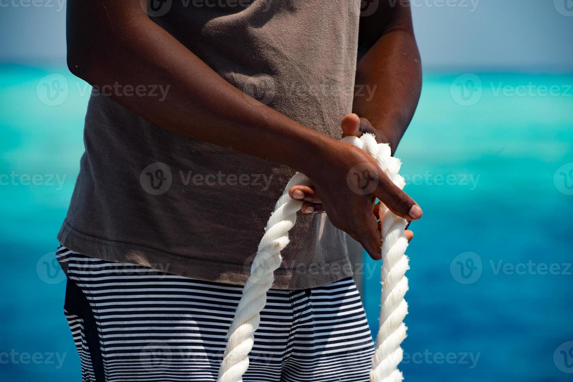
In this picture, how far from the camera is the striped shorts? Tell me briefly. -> 95.3 centimetres.
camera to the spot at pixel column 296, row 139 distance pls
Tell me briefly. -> Approximately 84.5 centimetres.
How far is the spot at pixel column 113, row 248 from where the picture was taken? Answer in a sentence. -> It's roughly 93.8 centimetres from the lens.
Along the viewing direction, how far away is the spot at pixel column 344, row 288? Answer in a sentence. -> The camera is 106.6 centimetres from the spot at pixel column 344, row 288.
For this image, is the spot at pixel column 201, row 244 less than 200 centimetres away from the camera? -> yes
